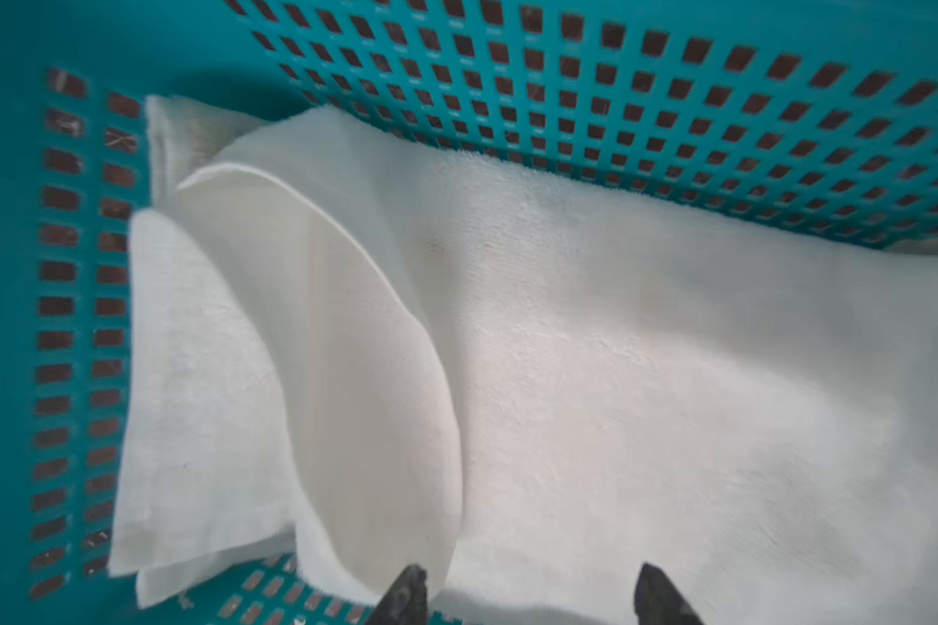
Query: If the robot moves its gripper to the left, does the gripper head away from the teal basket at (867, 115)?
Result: Yes
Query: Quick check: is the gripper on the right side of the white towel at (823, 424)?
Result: No
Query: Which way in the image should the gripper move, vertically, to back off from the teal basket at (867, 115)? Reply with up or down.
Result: Down
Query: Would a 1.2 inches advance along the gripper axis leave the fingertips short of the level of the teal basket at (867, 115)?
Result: Yes
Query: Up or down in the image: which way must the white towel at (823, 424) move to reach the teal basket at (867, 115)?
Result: Up
